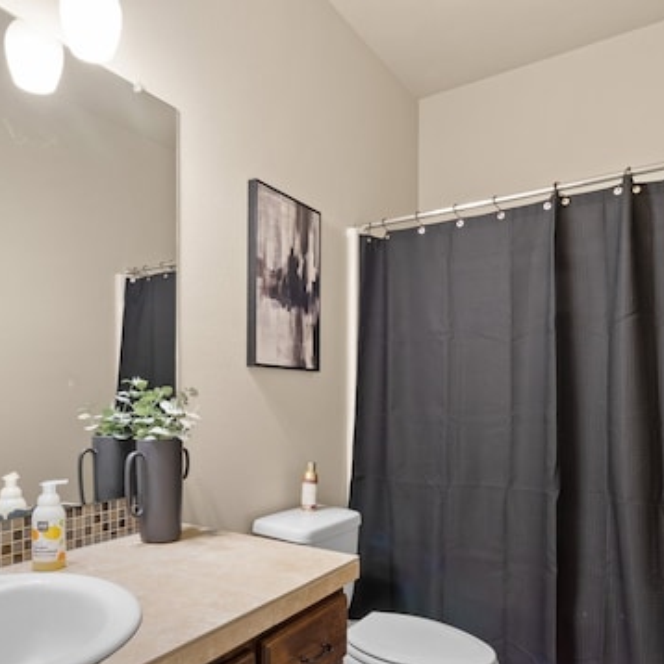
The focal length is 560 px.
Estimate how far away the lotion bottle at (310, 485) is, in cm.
189.5
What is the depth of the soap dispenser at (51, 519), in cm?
107.0
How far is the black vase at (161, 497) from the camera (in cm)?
128.3
